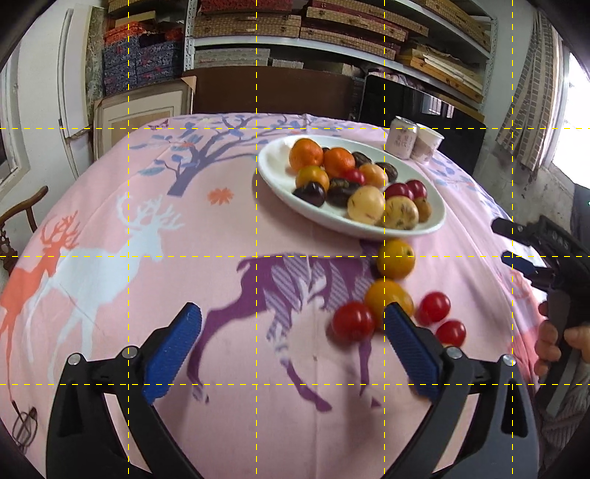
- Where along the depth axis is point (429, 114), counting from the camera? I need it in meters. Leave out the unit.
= 0.951
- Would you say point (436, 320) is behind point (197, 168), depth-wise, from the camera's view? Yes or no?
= No
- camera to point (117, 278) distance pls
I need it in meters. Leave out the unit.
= 0.149
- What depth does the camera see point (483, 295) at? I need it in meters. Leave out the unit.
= 0.184
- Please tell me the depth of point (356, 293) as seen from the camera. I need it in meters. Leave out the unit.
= 0.178
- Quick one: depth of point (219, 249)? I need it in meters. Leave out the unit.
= 0.194
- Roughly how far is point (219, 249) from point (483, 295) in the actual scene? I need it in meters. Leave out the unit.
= 0.288
